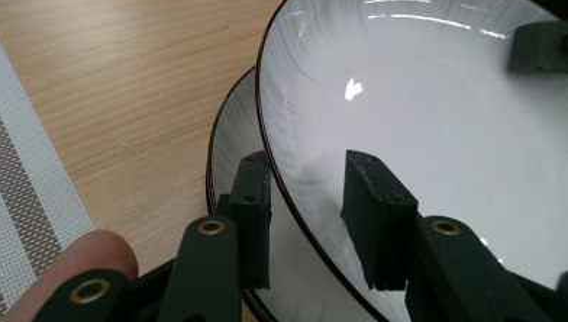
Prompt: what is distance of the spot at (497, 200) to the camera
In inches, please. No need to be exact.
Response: Approximately 6 inches.

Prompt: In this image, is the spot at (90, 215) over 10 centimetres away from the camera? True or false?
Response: True.

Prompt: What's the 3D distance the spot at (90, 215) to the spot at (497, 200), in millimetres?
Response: Approximately 194 millimetres.

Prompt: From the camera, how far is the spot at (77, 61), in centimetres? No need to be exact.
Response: Approximately 19 centimetres.

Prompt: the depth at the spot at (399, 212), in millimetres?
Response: Approximately 74 millimetres.

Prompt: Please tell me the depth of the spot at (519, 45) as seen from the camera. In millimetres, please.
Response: Approximately 162 millimetres.

